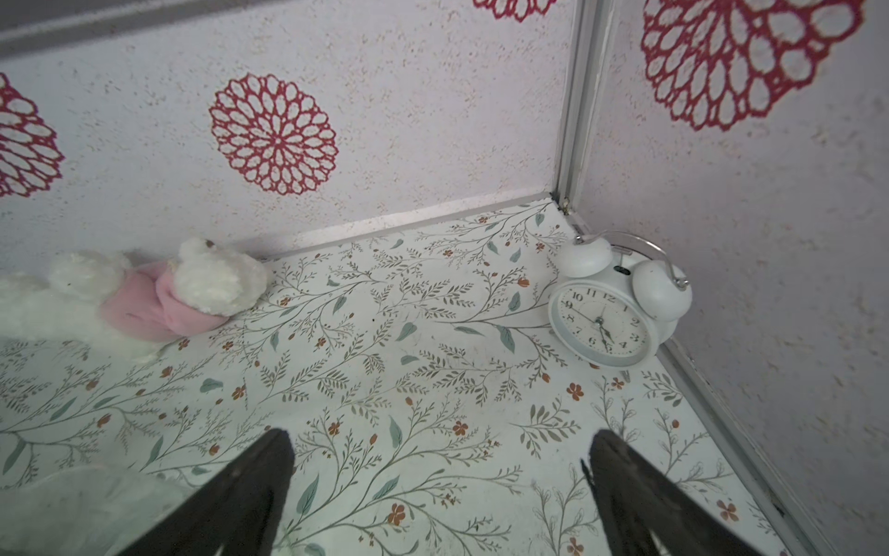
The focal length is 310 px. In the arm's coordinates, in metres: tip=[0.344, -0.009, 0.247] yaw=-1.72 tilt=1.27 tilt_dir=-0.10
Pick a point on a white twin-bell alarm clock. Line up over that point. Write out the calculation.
White twin-bell alarm clock: at (606, 313)
Spot straight below the gripper: (489, 554)
Error right in the image ≈ 0.138 m
Error up in the image ≈ 0.163 m
Image right, in the arm's axes = (cos(yaw), sin(yaw)) = (cos(-1.72), sin(-1.72)) = (-0.149, -0.989)
Image up, in the arm's axes = (-sin(yaw), cos(yaw)) = (0.989, -0.149)
Move = error right * image right + error up * image up = 0.138 * (-0.149, -0.989) + 0.163 * (0.989, -0.149) = (0.141, -0.161) m
Target = tip + move = (0.344, -0.009) + (0.141, -0.161) = (0.485, -0.170) m
Distance to move = sqrt(0.141^2 + (-0.161)^2) = 0.214 m
Lined up already (within 0.02 m)? 0.214 >= 0.02, so no
